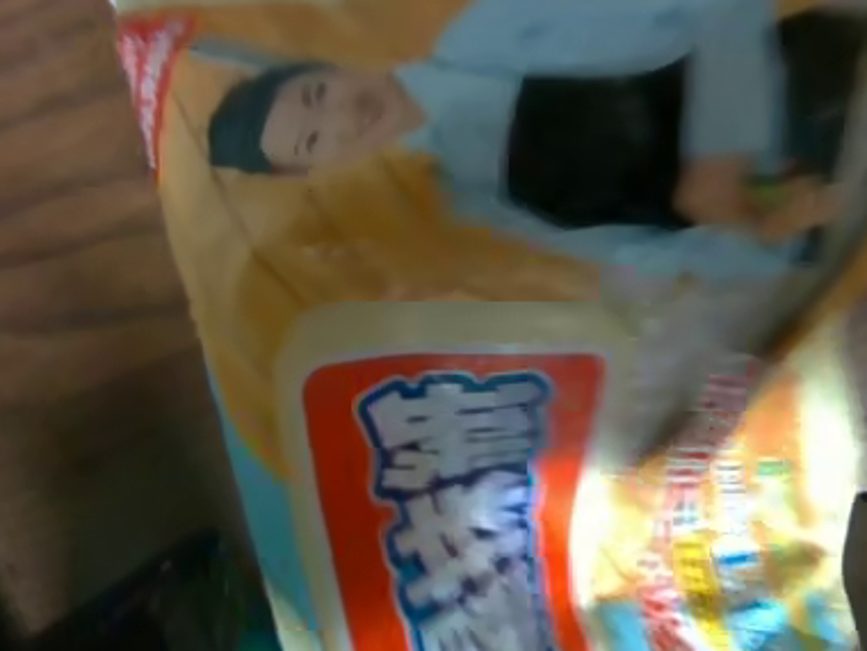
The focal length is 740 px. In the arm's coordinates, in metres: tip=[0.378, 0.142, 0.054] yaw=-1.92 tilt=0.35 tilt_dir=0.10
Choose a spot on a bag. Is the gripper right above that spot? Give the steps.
Bag: pixel (551, 334)
Where the gripper would land: (566, 444)
Gap right in the picture ≈ 0.004 m
Gap up in the picture ≈ 0.031 m
Picture right, in the arm's axes = (cos(yaw), sin(yaw)) = (cos(-1.92), sin(-1.92)) = (-0.342, -0.940)
Picture up, in the arm's axes = (-sin(yaw), cos(yaw)) = (0.940, -0.342)
Move = gap right × picture right + gap up × picture up = 0.004 × (-0.342, -0.940) + 0.031 × (0.940, -0.342) = (0.028, -0.014) m
New position = tip + move = (0.378, 0.142) + (0.028, -0.014) = (0.406, 0.128) m
Length of the move = √(0.028² + (-0.014)²) = 0.031 m
Lined up (within 0.02 m)? 0.031 ≥ 0.02, so no
